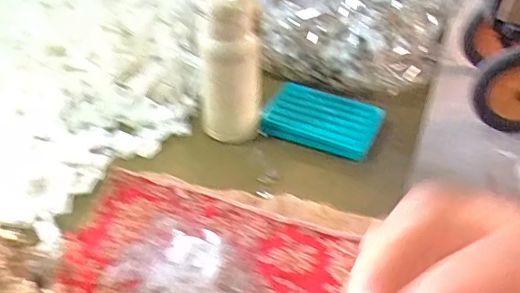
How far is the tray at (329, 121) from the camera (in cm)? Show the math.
Endpoints: (265, 105), (376, 137)
Real size ≈ 14.6 cm
Apparent size = √((376 - 265)² + (137 - 105)²) = 116 px
Focal length ≈ 460 px
Depth = focal length × real size / apparent size = 460 × 14.6 / 116 = 57.9 cm
